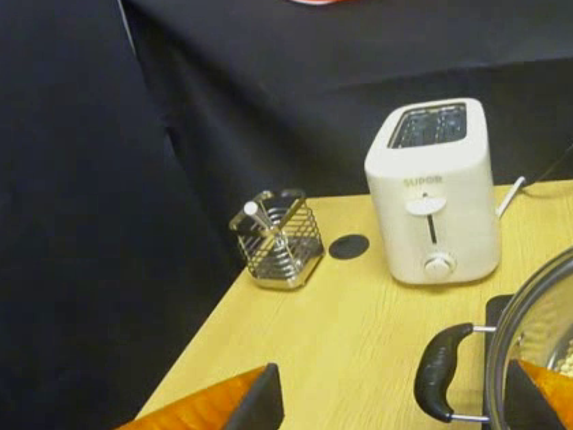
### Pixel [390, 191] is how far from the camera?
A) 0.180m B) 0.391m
B)

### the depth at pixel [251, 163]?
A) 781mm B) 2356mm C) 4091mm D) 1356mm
A)

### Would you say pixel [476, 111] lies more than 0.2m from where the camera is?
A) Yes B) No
A)

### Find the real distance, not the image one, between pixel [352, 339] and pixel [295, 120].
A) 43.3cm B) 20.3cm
A)

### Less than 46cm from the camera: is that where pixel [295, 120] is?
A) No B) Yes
A)

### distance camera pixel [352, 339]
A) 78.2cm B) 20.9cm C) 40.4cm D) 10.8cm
C)

